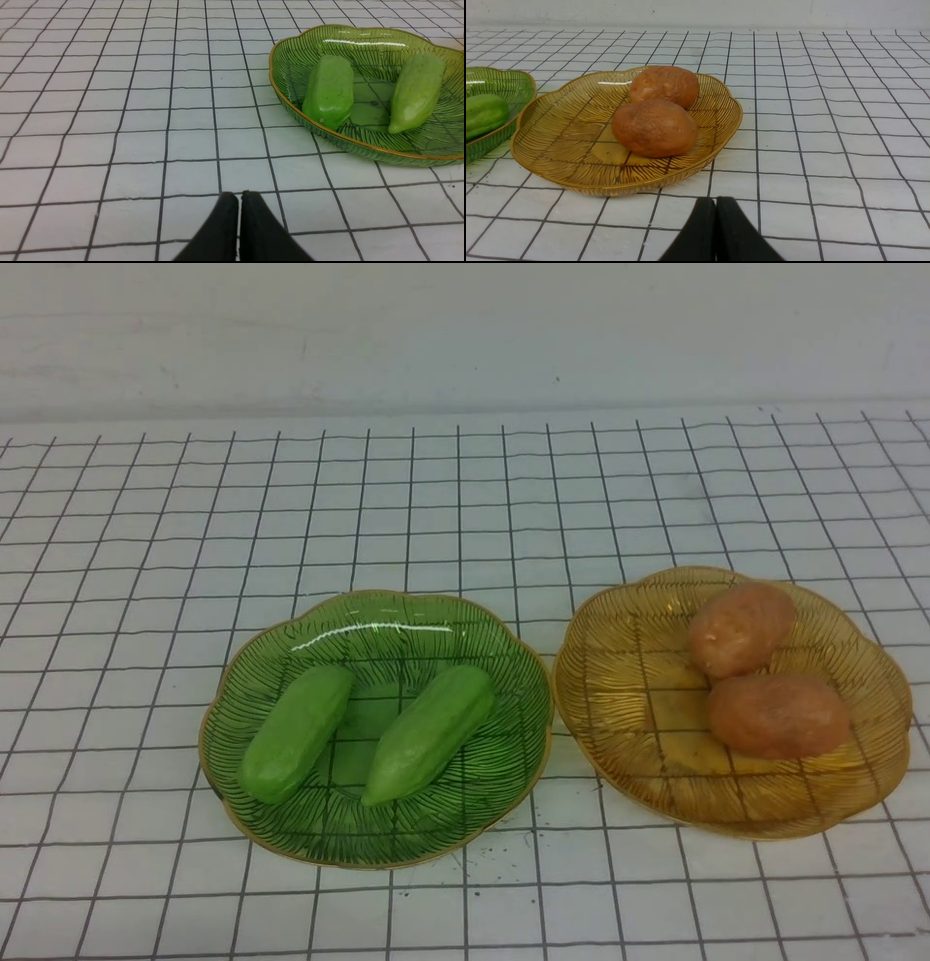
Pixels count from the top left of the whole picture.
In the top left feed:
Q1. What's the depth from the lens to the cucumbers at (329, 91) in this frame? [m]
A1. 0.315

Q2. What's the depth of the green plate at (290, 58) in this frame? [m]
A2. 0.410

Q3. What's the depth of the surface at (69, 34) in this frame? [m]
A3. 0.470

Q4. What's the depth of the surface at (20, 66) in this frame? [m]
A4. 0.402

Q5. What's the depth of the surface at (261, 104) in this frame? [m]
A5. 0.370

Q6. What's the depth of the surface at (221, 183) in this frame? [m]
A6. 0.285

